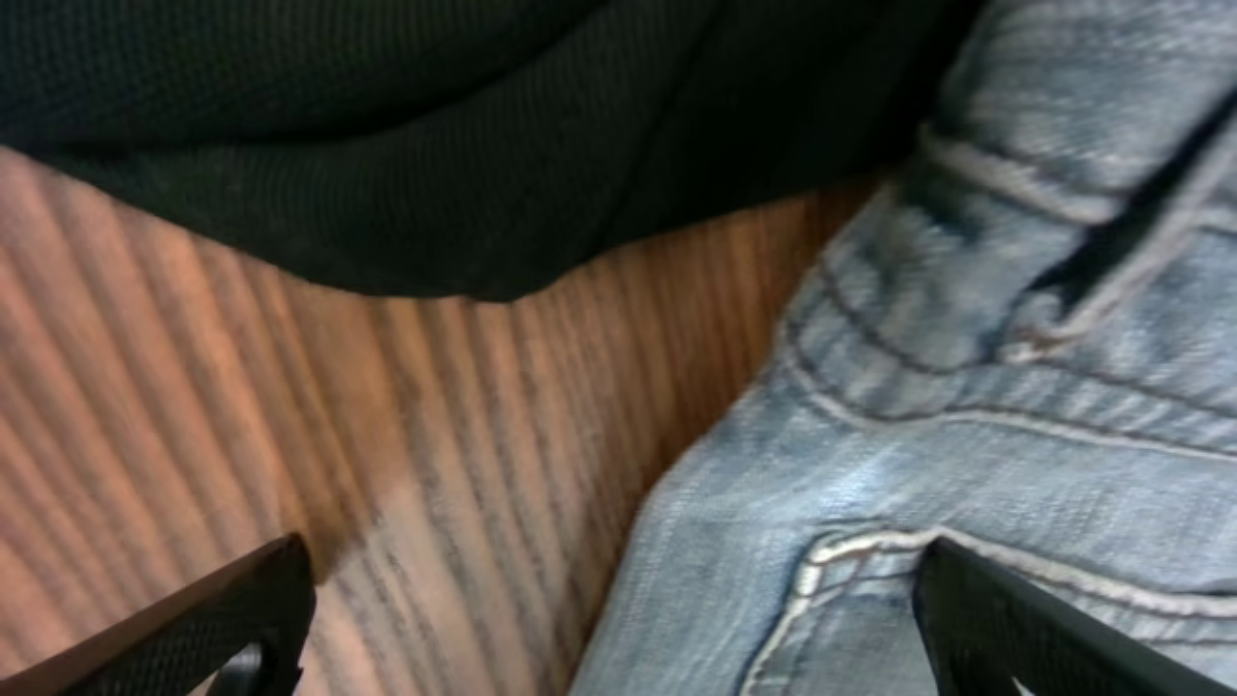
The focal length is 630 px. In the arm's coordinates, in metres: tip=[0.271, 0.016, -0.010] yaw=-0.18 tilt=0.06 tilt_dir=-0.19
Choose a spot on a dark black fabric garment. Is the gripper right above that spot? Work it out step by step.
Dark black fabric garment: at (422, 145)
Spot straight below the gripper: (613, 561)
Offset right in the picture ≈ -0.020 m
Offset up in the picture ≈ 0.063 m
Picture right, in the arm's axes = (cos(yaw), sin(yaw)) = (cos(-0.18), sin(-0.18)) = (0.984, -0.179)
Picture up, in the arm's axes = (-sin(yaw), cos(yaw)) = (0.179, 0.984)
Move = offset right * picture right + offset up * picture up = -0.020 * (0.984, -0.179) + 0.063 * (0.179, 0.984) = (-0.008, 0.066) m
New position = tip + move = (0.271, 0.016) + (-0.008, 0.066) = (0.263, 0.082) m
Distance to move = sqrt((-0.008)^2 + 0.066^2) = 0.066 m
Lined up (within 0.02 m)? 0.066 >= 0.02, so no
